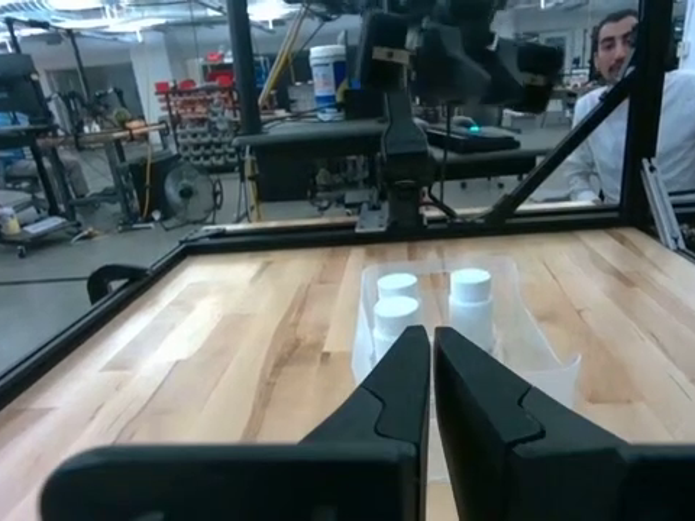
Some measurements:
<question>How much further from the lens than the spot at pixel (689, 472) is the spot at pixel (359, 130), in cm?</question>
<answer>97.9 cm</answer>
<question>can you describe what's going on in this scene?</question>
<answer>a black gripper is reaching over a light wooden table toward a clear plastic container with white bottles in it. behind the table there's a black robot arm on a frame, and a man is off to the right. the background looks like a cluttered lab or workshop with equipment and shelves.</answer>
<question>So which is further, the spot at pixel (154, 35) or the point located at (526, 336)?</question>
<answer>the spot at pixel (154, 35)</answer>
<question>Of the spot at pixel (102, 35) and the spot at pixel (482, 223), which is a longer way from the camera?</question>
<answer>the spot at pixel (102, 35)</answer>
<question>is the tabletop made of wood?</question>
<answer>yes, it looks like wood</answer>
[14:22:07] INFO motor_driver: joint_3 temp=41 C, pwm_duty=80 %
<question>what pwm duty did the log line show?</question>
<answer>80 %</answer>
<question>In three-dimensional space, how far apart are the spot at pixel (482, 223) and the point located at (526, 336), in cm?</question>
<answer>30.8 cm</answer>
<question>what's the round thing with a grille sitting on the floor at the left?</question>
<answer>a fan</answer>
